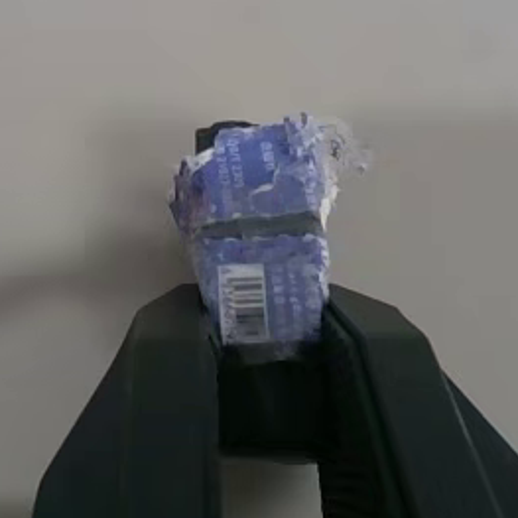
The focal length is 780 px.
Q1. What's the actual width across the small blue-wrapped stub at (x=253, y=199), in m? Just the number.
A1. 0.020

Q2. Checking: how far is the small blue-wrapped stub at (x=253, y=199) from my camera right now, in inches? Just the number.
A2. 3.5

